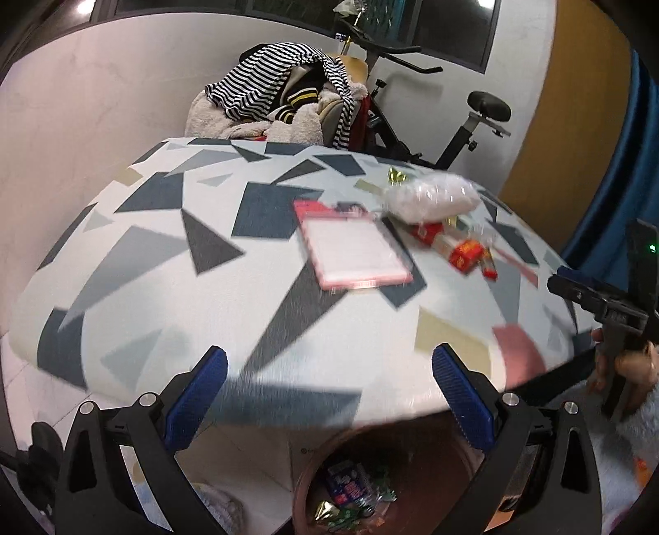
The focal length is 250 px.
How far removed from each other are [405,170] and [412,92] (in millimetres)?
979

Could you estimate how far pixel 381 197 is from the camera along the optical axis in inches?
15.63

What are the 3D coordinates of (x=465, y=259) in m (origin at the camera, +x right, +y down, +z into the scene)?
(0.167, -0.017, 0.275)

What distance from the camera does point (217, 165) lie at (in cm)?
39.6

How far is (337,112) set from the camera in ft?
2.184

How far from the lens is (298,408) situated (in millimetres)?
150

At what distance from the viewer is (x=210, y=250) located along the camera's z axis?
23.5cm

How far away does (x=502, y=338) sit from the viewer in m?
0.216

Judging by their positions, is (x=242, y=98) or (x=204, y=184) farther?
(x=242, y=98)

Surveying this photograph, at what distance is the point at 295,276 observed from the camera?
0.232 metres

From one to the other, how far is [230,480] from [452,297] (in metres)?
0.603

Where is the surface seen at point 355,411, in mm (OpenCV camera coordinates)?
(19, 95, 155)

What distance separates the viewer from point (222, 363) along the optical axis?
0.340 feet

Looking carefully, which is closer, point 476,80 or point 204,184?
point 204,184

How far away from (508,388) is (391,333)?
14.1cm

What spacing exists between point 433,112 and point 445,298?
1.306 meters

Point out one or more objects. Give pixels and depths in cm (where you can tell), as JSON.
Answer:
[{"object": "white plastic bag", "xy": [432, 197], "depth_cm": 26.3}, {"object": "exercise bike", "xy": [455, 146], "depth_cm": 90.6}, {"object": "blue curtain", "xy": [618, 197]}, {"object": "pink-edged flat package", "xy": [354, 255], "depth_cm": 25.5}, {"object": "patterned table", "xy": [172, 288], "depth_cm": 19.2}, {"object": "brown bin", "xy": [387, 485], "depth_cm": 37.5}]

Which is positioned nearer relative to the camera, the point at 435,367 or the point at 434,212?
the point at 435,367
